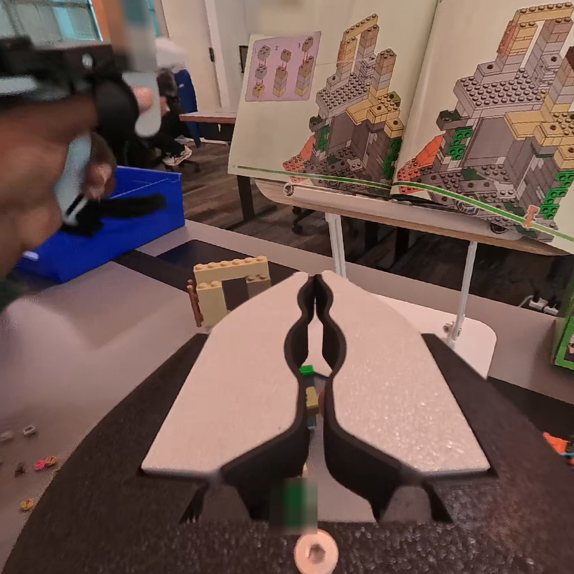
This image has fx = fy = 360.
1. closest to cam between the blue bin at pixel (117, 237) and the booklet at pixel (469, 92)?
The booklet is nearer the lens.
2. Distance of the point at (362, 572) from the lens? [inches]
Looks like 1.8 in.
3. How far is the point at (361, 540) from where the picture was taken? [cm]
4.9 cm or so.
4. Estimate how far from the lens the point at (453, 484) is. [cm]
Depth: 5.9 cm.
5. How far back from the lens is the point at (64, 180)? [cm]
About 25.5 cm from the camera.
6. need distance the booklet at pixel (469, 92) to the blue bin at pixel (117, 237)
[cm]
I get 58.6 cm.
